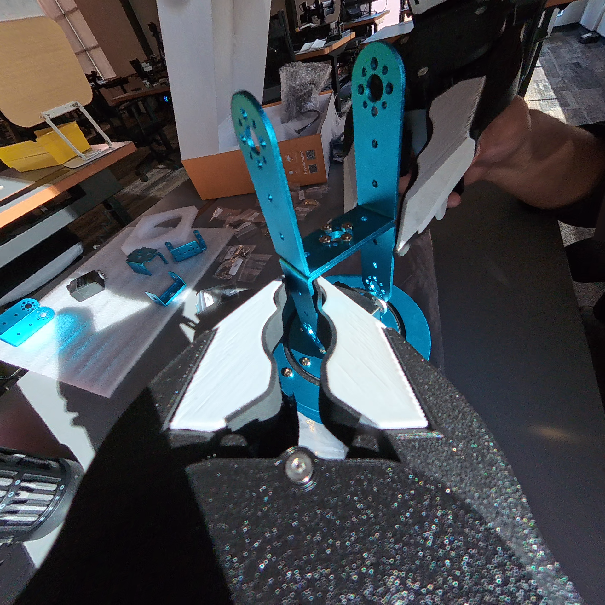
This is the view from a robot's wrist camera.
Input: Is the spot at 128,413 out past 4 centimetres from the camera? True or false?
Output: True.
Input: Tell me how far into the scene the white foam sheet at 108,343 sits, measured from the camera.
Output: Approx. 33.3 centimetres.
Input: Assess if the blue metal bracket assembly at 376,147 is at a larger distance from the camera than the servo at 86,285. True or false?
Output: False.
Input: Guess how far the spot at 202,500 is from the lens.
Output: Approx. 4.7 centimetres.
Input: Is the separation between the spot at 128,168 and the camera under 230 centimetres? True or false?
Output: False.
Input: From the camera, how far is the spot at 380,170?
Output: Approx. 12.0 centimetres.
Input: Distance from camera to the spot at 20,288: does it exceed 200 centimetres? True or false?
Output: False.
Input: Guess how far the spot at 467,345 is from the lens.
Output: Approx. 24.0 centimetres.
